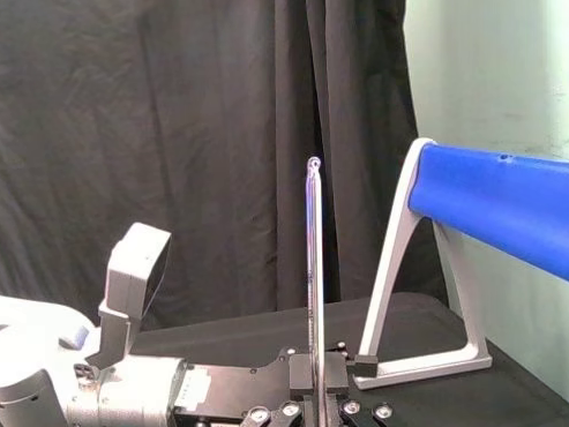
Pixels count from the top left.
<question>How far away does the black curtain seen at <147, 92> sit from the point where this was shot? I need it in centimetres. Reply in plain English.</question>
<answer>The black curtain seen at <147, 92> has a depth from the camera of 120.7 centimeters.</answer>
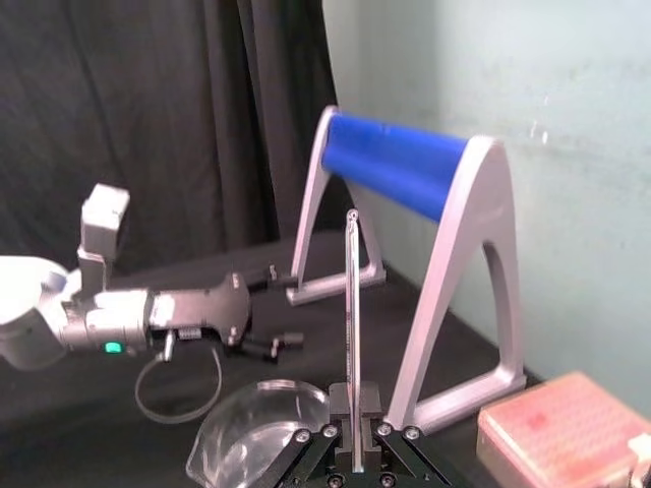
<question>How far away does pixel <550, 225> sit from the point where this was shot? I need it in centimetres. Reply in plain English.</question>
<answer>Pixel <550, 225> has a depth from the camera of 69.9 centimeters.</answer>
